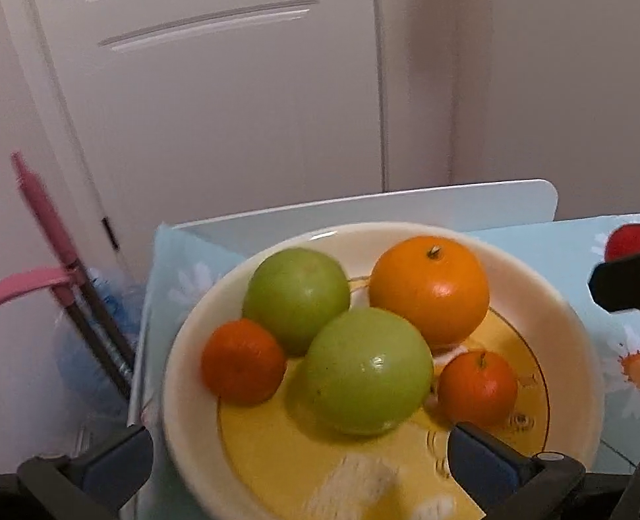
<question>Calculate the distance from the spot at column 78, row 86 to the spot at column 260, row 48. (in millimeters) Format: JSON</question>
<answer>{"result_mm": 439}</answer>
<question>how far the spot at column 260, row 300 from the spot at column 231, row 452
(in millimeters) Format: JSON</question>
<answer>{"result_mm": 75}</answer>
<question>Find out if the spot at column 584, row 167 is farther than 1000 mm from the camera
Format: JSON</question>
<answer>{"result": false}</answer>
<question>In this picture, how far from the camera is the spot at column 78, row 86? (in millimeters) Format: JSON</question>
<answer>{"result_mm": 1028}</answer>
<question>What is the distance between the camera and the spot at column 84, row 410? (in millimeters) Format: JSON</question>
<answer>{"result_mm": 834}</answer>
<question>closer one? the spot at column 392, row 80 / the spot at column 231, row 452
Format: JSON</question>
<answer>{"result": "spot at column 231, row 452"}</answer>
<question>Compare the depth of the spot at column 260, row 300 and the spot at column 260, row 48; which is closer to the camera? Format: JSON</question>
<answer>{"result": "spot at column 260, row 300"}</answer>
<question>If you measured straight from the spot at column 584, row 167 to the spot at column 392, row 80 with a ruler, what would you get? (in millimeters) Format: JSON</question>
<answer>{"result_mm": 585}</answer>
